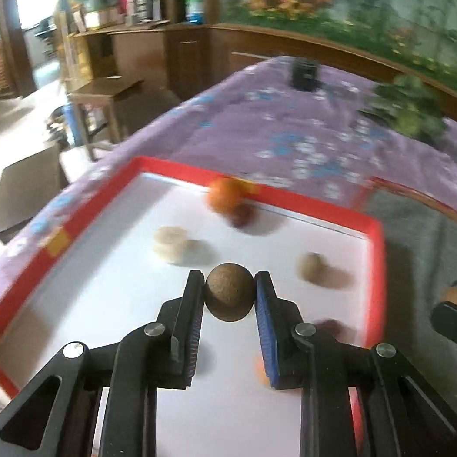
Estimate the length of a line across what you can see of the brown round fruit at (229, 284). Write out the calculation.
Physical size ≈ 2.6 cm
Edges: (229, 262), (229, 321)
Apparent size = 321 − 262 = 59 px
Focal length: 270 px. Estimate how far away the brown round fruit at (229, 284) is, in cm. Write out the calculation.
Depth = focal length × physical size ÷ apparent size = 270 × 2.6 ÷ 59 = 11.9 cm
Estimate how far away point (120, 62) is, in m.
1.41
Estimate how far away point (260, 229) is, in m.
0.25
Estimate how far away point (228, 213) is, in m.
0.25
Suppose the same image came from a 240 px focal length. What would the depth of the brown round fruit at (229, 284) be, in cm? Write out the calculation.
Depth = focal length × physical size ÷ apparent size = 240 × 2.6 ÷ 59 = 10.6 cm
